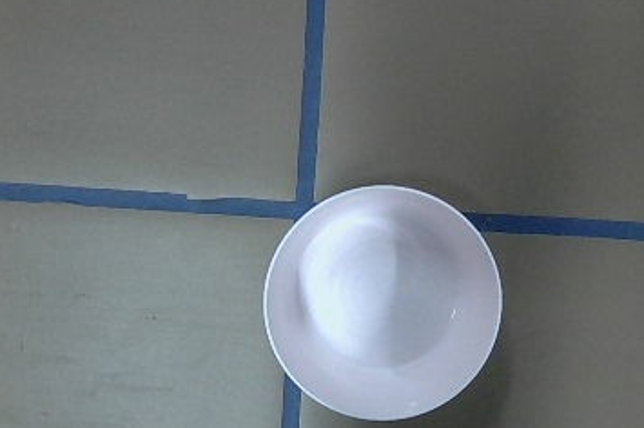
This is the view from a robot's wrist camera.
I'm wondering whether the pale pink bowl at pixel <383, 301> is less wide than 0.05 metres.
nope
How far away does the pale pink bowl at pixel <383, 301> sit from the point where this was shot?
Somewhere near 46.3 centimetres.
